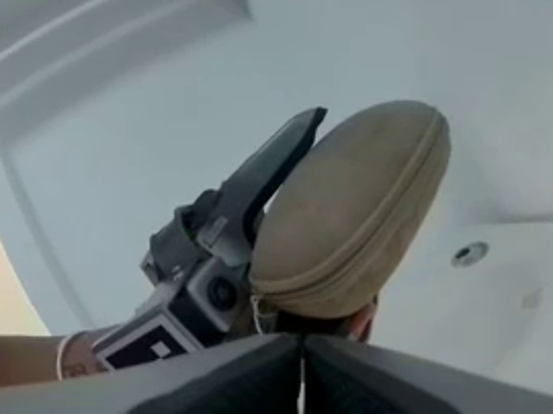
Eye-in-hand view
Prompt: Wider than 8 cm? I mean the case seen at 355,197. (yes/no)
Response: No

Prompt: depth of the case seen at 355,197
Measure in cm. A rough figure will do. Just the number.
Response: 13

